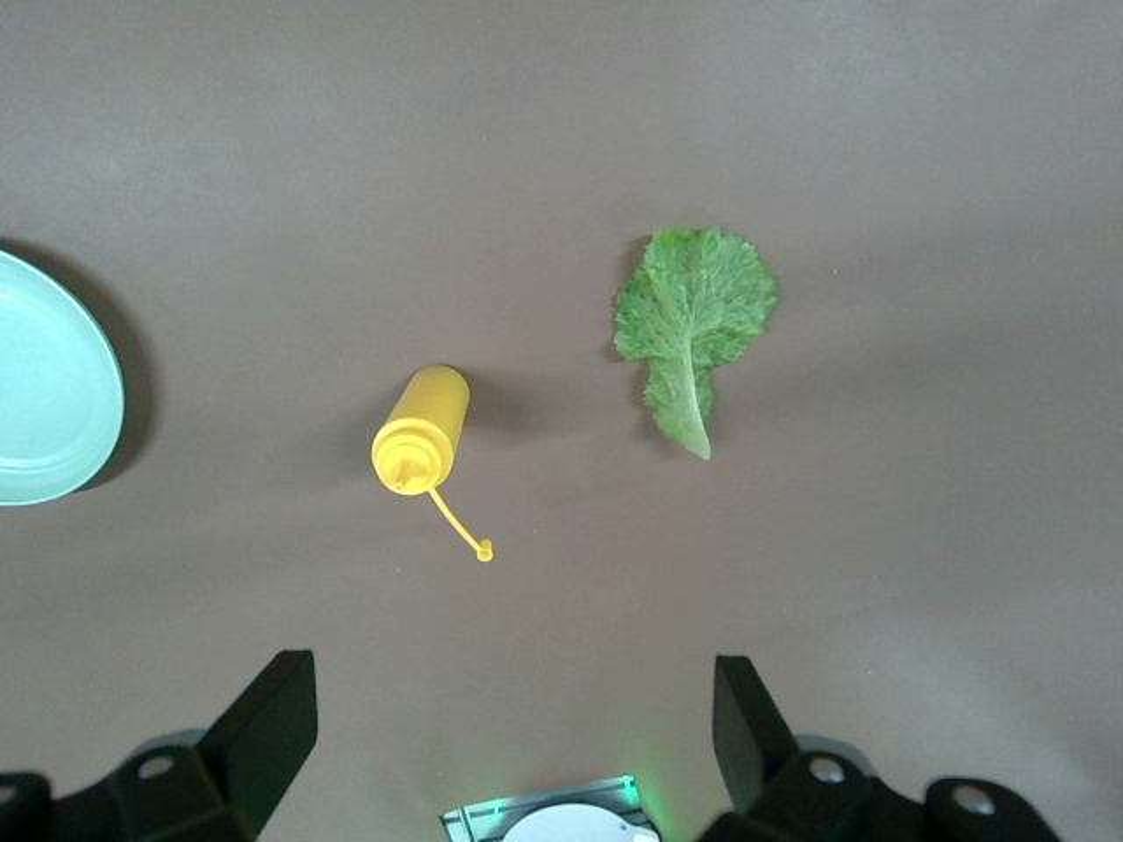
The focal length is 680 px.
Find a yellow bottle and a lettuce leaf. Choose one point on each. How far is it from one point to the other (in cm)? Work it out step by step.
Yellow bottle: pixel (418, 437), depth ~ 38.7 cm
Lettuce leaf: pixel (695, 299), depth ~ 49.7 cm
Gap in the image plane ~ 20.5 cm
Depth gap = 49.7 - 38.7 = 11.0 cm
Distance = sqrt(gap in the image plane**2 + depth gap**2) = sqrt(20.5**2 + 11.0**2) = 23.3 cm
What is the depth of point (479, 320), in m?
0.51
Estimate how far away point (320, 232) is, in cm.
48.4
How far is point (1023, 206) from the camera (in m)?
0.51
